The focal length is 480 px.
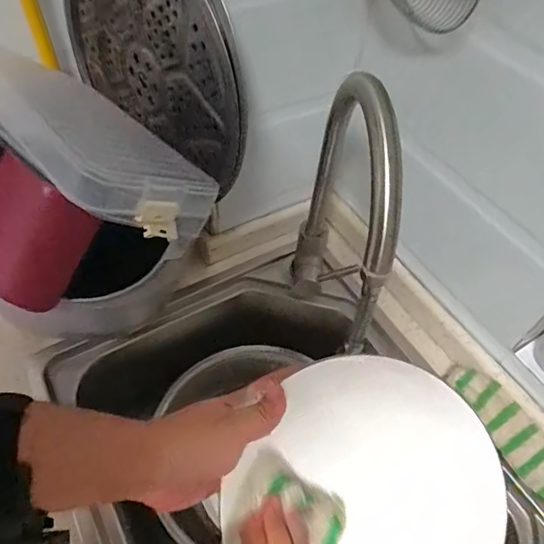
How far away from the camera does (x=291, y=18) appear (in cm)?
51.8

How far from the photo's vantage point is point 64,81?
0.619 meters

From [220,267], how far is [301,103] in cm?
26.9

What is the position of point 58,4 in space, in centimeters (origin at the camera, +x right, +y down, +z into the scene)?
(-30.8, -38.5, 68.8)

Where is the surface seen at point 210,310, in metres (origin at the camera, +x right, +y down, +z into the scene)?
(-0.089, 0.057, 0.698)

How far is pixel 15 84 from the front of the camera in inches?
23.99

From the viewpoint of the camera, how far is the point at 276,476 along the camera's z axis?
0.353m

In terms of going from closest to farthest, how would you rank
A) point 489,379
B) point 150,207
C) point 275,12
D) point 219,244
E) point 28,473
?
point 28,473
point 150,207
point 275,12
point 489,379
point 219,244

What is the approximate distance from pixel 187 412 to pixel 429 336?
42.1 centimetres

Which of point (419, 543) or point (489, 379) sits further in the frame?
point (489, 379)

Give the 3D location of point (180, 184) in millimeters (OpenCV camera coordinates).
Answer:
(-92, -88, 483)

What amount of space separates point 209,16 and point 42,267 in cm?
29.3

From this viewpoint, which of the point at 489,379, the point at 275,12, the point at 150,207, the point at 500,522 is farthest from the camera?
the point at 489,379

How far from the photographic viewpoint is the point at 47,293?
1.592 ft

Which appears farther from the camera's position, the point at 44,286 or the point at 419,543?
the point at 44,286

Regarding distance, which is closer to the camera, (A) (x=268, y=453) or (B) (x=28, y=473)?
(B) (x=28, y=473)

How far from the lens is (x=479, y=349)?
0.614 meters

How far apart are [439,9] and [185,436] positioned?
1.394 feet

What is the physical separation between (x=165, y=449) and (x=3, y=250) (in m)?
0.302

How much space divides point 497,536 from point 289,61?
1.680ft

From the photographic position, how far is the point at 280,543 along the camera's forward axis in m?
0.323

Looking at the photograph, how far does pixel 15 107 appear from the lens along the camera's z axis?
633 mm

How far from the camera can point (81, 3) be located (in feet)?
1.811
